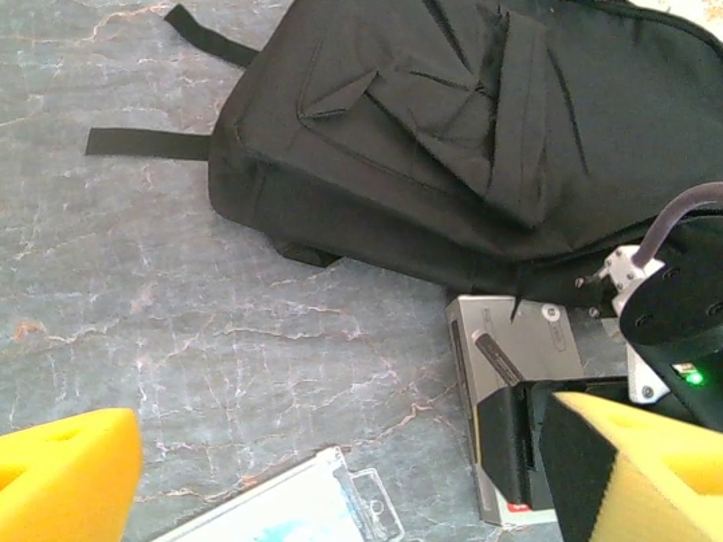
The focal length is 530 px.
Operator: The bag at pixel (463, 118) closer than 20 centimetres to the fingertips?
Robot: no
Operator: Is it a move to the right to line the TCP up with the grey box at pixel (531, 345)?
Robot: yes
Operator: What distance along the pointing axis separates the jaws from the grey box? Write numbers in words.
Robot: twenty-three centimetres
